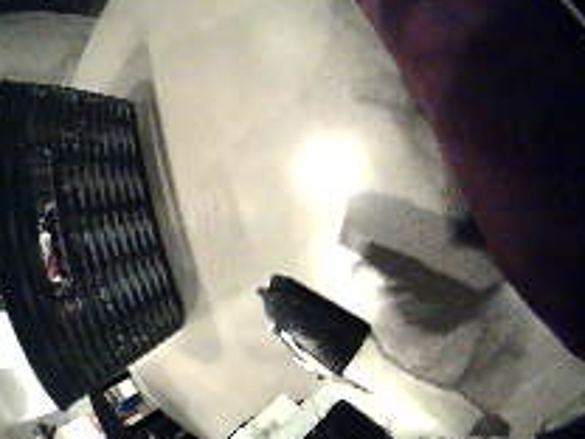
the depth at the spot at <293, 63>? In m, please. Return JSON.
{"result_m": 0.095}
the depth at the spot at <352, 170>? In m, please. Return JSON.
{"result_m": 0.093}
the depth at the spot at <442, 167>? In m, please. Return JSON.
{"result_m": 0.076}
the depth at the spot at <412, 246>? In m, please. Return JSON.
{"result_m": 0.086}
the depth at the spot at <184, 108>? In m, please. Return JSON.
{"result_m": 0.136}
the depth at the spot at <234, 97>? In m, please. Return JSON.
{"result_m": 0.114}
Given 0.2m, is the spot at <412, 350> nearer the camera than that? Return JSON.
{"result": true}
